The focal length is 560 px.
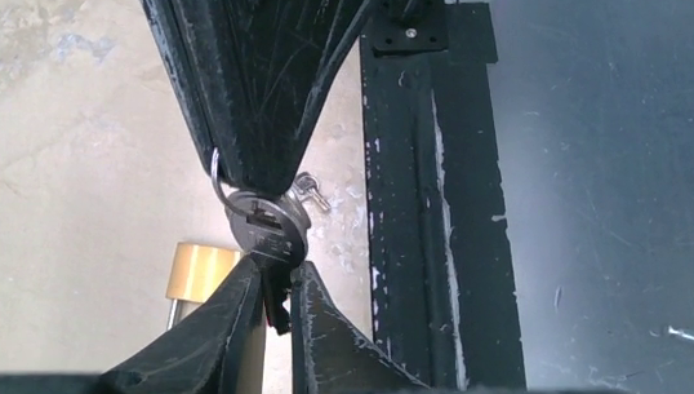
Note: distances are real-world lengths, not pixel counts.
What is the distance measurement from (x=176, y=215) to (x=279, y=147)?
0.379 metres

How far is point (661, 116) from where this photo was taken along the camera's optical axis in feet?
1.627

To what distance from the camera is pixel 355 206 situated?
469 mm

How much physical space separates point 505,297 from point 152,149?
12.60 inches

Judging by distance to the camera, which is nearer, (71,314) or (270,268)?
(270,268)

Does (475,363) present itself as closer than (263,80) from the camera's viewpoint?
No

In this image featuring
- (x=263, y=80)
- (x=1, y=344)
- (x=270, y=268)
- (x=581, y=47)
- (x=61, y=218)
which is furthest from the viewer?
(x=581, y=47)

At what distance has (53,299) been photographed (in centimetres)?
43.6

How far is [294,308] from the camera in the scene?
10.9cm

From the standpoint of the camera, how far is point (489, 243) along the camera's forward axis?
0.454m

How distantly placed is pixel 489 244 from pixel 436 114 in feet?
0.399

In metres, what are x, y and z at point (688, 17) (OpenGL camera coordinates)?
(0.317, 0.168, -0.530)

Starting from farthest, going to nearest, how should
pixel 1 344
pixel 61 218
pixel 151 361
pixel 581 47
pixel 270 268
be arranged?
1. pixel 581 47
2. pixel 61 218
3. pixel 1 344
4. pixel 270 268
5. pixel 151 361

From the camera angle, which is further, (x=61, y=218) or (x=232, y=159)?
(x=61, y=218)

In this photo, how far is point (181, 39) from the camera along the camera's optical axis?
0.321ft

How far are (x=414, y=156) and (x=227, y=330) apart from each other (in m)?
0.400

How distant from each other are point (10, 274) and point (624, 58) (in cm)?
56.8

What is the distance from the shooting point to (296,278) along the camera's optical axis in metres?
0.126

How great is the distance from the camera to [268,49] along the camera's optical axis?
101 millimetres

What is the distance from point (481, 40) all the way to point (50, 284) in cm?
43.3

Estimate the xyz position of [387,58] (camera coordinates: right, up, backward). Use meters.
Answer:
(0.036, 0.127, -0.511)

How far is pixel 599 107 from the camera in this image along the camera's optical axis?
1.630ft

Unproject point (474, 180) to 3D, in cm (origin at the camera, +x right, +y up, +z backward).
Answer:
(10.5, 1.4, -47.2)
